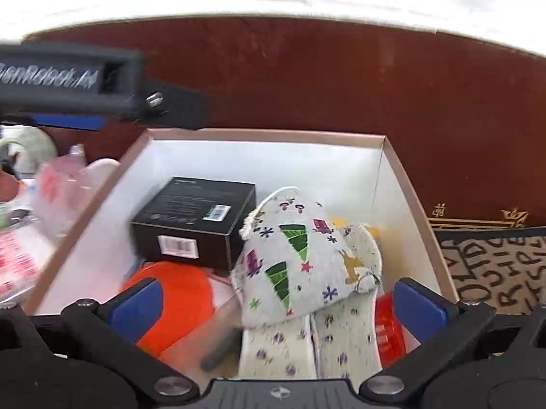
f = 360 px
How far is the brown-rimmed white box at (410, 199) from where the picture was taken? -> 0.301 m
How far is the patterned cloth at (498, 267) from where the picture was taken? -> 0.367 m
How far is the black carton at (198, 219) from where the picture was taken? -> 0.336 m
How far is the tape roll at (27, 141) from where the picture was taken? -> 0.377 m
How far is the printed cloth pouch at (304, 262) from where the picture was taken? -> 0.279 m
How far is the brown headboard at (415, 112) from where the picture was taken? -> 0.374 m
